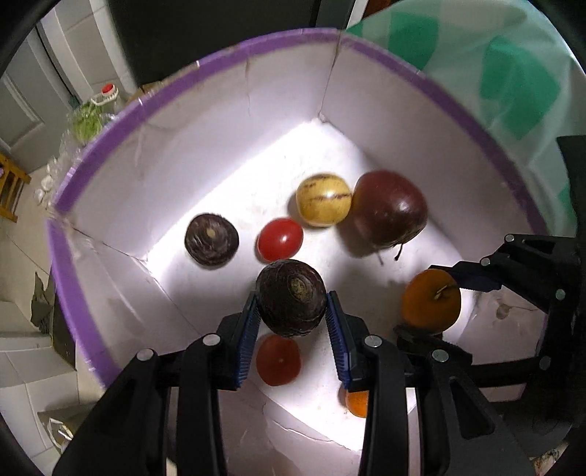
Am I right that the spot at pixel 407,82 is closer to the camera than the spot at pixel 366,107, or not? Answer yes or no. Yes.
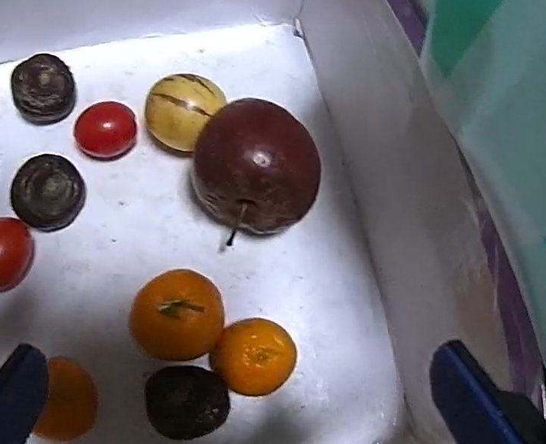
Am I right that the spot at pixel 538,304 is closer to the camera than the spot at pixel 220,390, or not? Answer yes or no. Yes.
